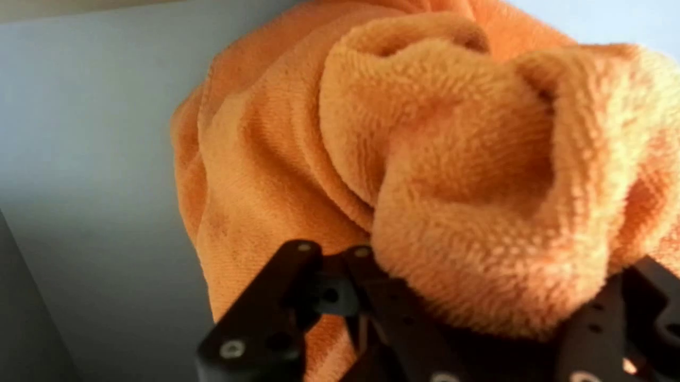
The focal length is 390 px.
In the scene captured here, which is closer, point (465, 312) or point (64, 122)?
point (465, 312)

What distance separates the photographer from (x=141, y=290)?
399 millimetres

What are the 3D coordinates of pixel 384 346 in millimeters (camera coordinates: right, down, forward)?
(9, 33, 84)

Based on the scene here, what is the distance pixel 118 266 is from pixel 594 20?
1.523ft

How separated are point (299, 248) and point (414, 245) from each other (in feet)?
0.130

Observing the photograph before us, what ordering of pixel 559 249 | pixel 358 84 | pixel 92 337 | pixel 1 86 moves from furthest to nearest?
pixel 92 337, pixel 1 86, pixel 358 84, pixel 559 249

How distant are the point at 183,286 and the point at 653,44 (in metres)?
0.452

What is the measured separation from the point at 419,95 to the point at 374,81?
0.014 metres

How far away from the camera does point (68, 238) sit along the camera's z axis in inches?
14.92

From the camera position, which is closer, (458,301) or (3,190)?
(458,301)

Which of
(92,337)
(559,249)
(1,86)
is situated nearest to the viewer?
(559,249)

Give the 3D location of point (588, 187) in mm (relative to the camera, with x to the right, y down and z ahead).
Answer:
(55, -1, 87)

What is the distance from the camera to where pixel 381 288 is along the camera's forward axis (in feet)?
0.330

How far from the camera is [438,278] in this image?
9.8 centimetres

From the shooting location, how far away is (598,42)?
0.952 ft

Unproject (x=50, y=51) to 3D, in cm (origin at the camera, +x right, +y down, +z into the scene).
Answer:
(-23.2, -11.3, 31.0)

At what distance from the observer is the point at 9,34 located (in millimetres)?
307

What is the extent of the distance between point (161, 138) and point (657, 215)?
33.6 centimetres

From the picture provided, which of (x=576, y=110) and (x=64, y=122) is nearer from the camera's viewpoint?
(x=576, y=110)

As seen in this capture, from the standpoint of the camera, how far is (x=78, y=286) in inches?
15.80

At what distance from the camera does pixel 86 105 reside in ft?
1.070

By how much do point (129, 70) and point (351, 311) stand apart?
0.294 meters

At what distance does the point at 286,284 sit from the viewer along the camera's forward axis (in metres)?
0.105
